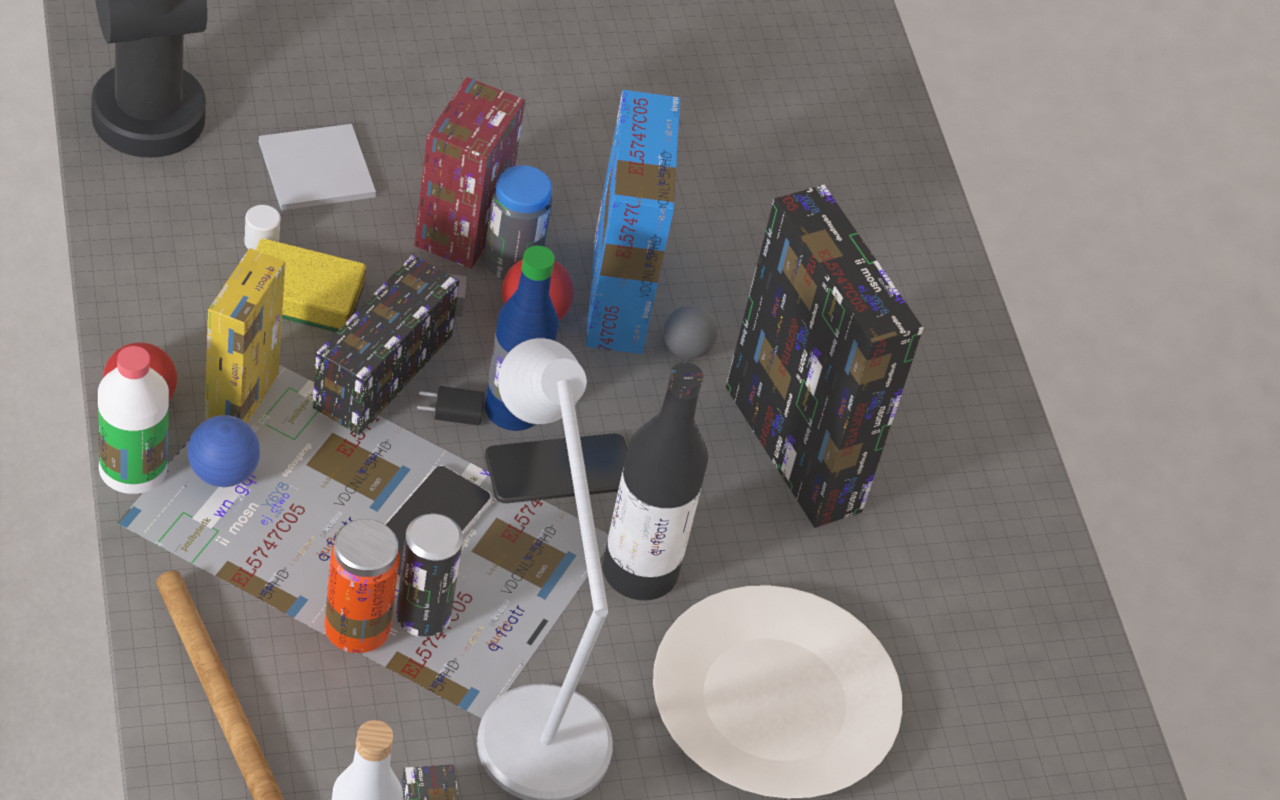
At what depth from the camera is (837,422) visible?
2.724m

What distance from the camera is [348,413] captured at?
110.79 inches

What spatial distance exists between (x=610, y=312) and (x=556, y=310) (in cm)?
5.8

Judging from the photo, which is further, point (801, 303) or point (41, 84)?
point (41, 84)

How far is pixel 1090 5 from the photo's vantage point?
464.4 centimetres

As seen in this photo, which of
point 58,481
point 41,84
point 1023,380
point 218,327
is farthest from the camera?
point 41,84

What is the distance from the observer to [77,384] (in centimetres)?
384.9

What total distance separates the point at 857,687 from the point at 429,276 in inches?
23.75

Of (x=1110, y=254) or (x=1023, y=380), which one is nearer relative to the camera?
(x=1023, y=380)

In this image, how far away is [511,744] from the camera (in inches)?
102.48

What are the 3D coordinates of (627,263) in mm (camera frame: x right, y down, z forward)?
(-13, -138, 2844)

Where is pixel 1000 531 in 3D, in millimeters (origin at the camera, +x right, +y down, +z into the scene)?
(368, 134, 2868)

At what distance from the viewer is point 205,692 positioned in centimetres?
260.2

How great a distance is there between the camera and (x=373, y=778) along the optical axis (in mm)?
2362

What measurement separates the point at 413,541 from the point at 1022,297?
5.949 ft

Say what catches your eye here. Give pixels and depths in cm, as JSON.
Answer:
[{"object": "jar", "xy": [517, 217], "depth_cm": 290.9}, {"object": "box", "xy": [466, 170], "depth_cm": 288.7}]

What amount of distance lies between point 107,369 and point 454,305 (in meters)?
0.360

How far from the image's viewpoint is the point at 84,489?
3.740 meters
